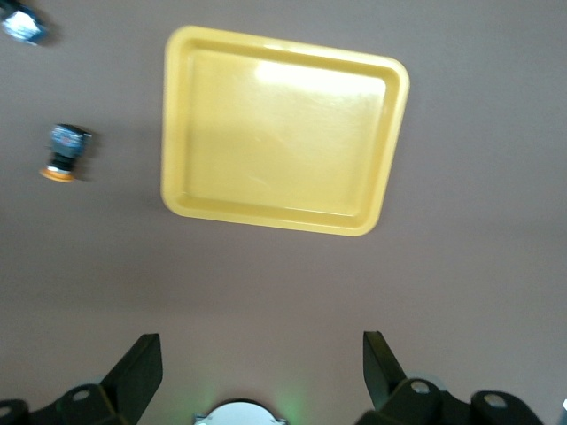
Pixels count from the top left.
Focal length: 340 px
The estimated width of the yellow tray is 0.332 metres.
